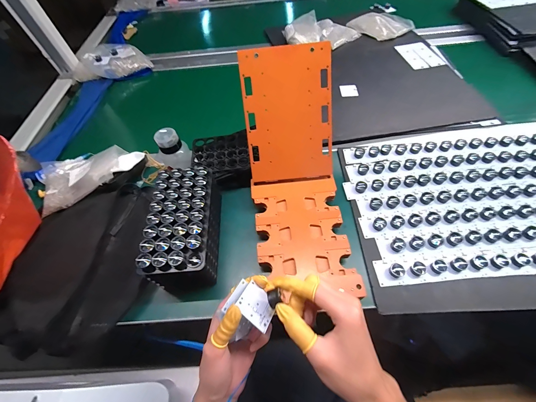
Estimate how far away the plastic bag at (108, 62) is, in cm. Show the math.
Edges: (72, 73), (154, 66)
Physical size ≈ 28.5 cm
Size in the image = √((154 - 72)² + (73 - 66)²) = 82 px
Focal length ≈ 240 px
Depth = focal length × physical size / size in the image = 240 × 28.5 / 82 = 83.4 cm
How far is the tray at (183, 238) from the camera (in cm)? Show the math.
Edges: (182, 169), (174, 294)
Physical size ≈ 22.8 cm
Size in the image = √((182 - 174)² + (294 - 169)²) = 125 px
Depth = focal length × physical size / size in the image = 240 × 22.8 / 125 = 43.8 cm
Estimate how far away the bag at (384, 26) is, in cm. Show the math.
Edges: (351, 20), (408, 32)
Physical size ≈ 20.8 cm
Size in the image = √((408 - 351)² + (32 - 20)²) = 58 px
Depth = focal length × physical size / size in the image = 240 × 20.8 / 58 = 86.1 cm
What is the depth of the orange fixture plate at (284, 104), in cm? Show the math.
Edges: (286, 44), (286, 181)
Physical size ≈ 25.6 cm
Size in the image = 181 - 44 = 137 px
Depth = focal length × physical size / size in the image = 240 × 25.6 / 137 = 44.8 cm
